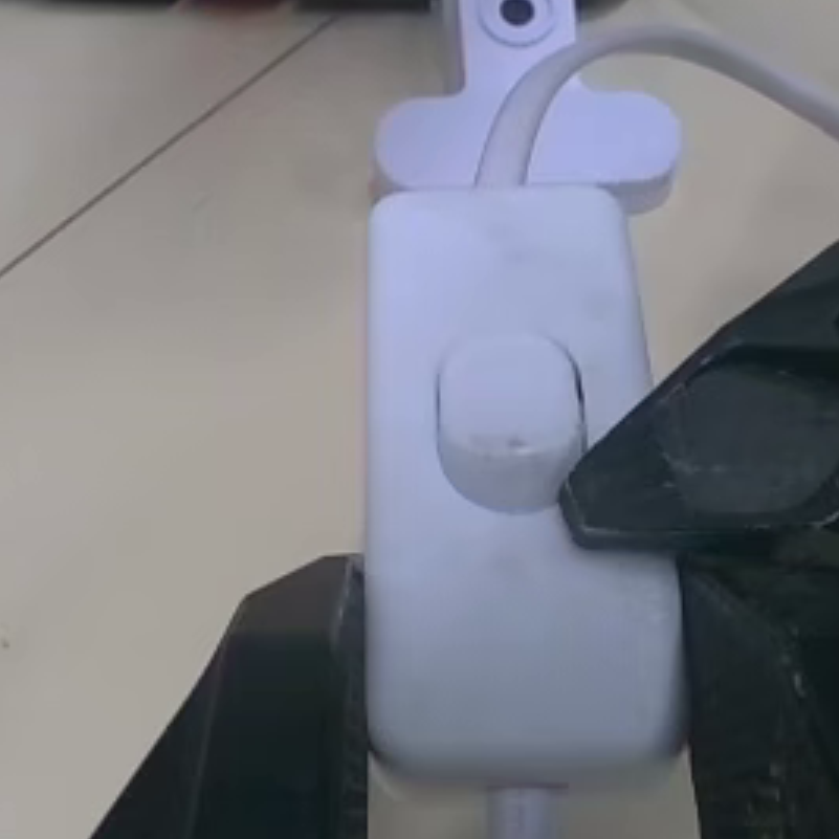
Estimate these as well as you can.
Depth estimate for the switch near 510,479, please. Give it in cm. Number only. 8.9
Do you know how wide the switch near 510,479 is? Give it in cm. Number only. 1.1
